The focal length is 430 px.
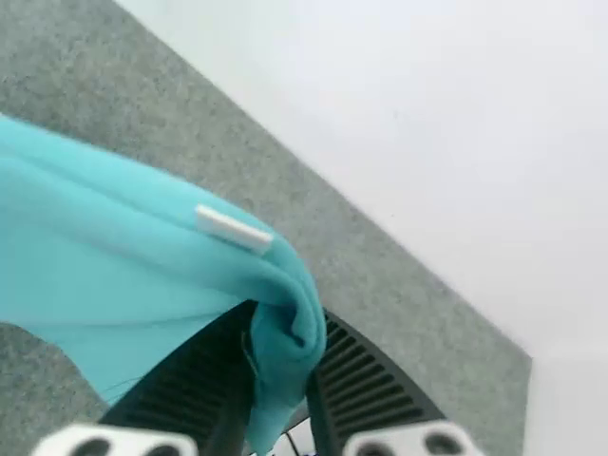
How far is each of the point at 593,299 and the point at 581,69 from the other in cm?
30.9

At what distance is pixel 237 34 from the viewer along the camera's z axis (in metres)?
0.45

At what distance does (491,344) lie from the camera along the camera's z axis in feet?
1.97

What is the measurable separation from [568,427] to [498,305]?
0.576ft

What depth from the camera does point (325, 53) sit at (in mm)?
437

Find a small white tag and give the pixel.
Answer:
[234, 228]

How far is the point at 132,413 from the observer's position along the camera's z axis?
0.08m

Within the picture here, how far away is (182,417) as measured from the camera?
82mm

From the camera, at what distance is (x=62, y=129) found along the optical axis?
0.37 m

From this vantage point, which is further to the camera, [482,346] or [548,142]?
[482,346]

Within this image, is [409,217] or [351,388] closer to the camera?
[351,388]

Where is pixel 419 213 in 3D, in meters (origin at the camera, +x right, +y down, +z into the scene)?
(0.134, -0.019, 0.542)

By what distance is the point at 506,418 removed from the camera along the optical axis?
0.56 meters

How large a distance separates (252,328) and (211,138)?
376 millimetres

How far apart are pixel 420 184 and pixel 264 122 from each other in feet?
0.66

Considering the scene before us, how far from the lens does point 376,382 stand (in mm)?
92

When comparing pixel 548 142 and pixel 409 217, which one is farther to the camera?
pixel 409 217

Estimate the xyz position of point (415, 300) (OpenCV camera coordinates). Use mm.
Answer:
(130, 92, 546)
